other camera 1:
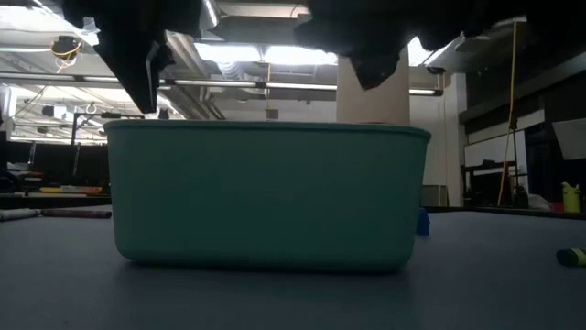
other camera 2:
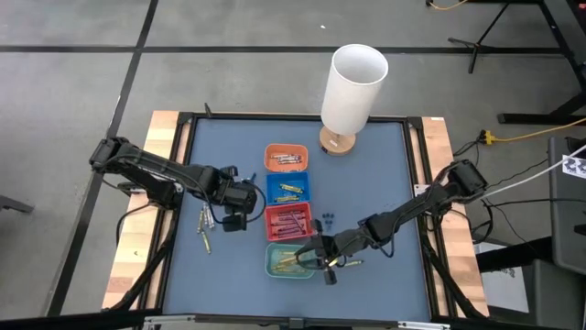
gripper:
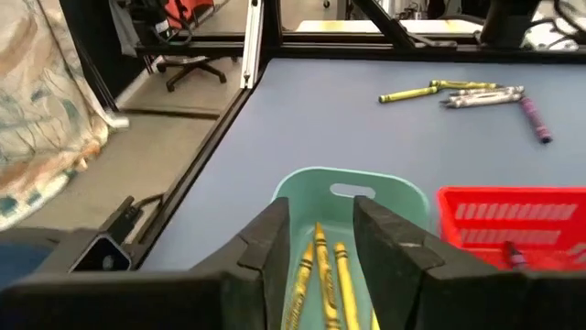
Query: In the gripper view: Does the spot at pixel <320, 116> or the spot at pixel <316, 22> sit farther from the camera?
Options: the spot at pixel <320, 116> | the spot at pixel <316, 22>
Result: the spot at pixel <316, 22>
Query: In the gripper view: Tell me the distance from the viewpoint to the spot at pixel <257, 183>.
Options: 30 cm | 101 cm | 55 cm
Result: 30 cm
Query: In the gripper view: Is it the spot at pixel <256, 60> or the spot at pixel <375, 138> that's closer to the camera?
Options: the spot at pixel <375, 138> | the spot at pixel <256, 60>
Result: the spot at pixel <375, 138>
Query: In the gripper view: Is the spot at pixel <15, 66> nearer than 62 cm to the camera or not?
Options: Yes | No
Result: No
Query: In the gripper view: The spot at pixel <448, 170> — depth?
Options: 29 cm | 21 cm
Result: 29 cm
